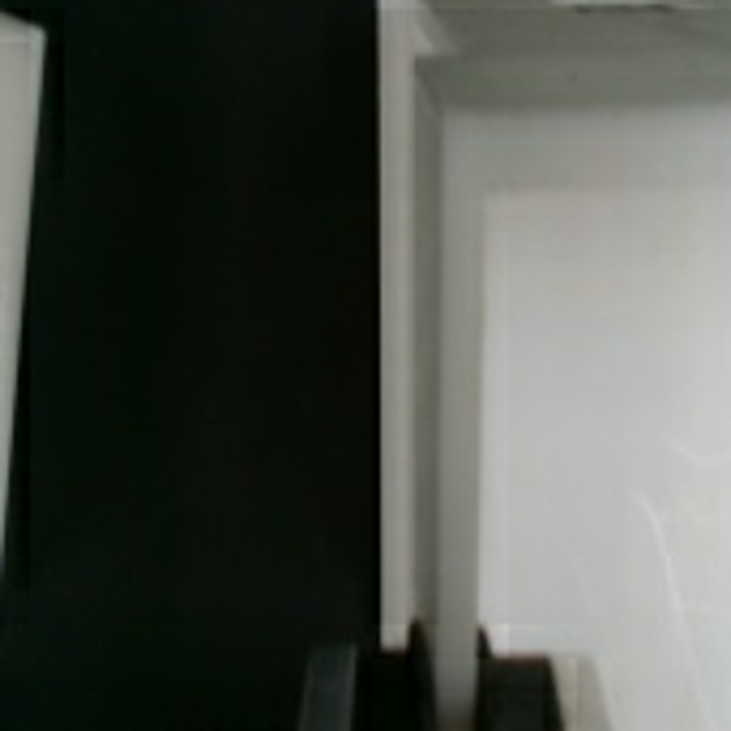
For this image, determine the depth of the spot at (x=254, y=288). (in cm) Around 20.2 cm.
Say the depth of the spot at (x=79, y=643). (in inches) 8.4 in, roughly.
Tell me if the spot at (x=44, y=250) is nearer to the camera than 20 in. yes
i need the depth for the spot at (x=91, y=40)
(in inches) 7.6 in, roughly.
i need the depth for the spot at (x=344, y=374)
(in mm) I'd estimate 205 mm.
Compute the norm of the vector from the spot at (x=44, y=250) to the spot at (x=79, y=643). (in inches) Around 2.7 in.
